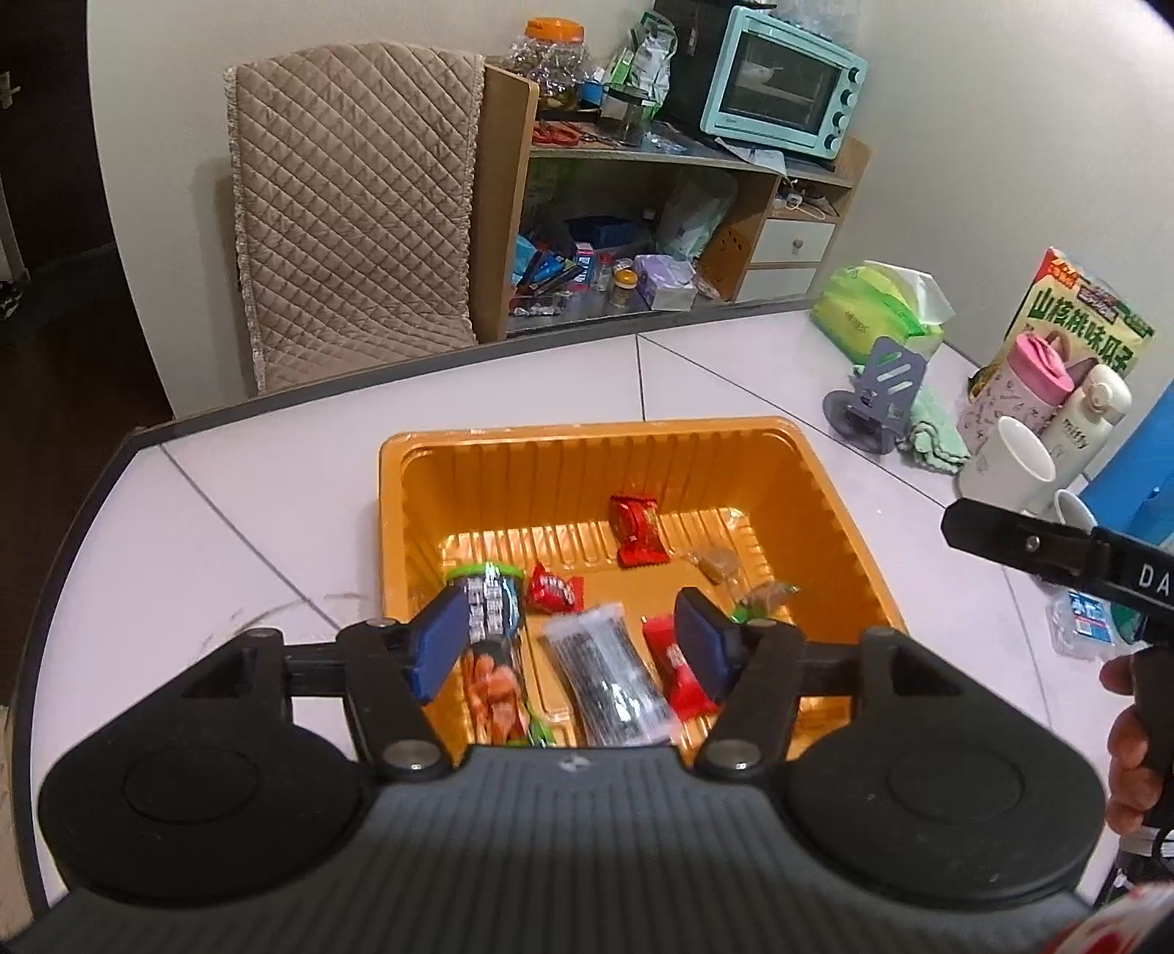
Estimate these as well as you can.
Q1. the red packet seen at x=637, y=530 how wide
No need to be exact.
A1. About 3 centimeters.

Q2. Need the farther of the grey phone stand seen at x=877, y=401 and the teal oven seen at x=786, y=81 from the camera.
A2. The teal oven.

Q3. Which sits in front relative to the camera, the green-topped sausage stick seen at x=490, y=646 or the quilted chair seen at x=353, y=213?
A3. The green-topped sausage stick.

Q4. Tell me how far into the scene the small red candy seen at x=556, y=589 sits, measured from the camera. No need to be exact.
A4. About 30 centimeters.

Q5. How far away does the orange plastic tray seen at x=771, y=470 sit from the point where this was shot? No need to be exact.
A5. About 37 centimeters.

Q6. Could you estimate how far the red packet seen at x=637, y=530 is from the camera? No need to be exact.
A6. About 34 centimeters.

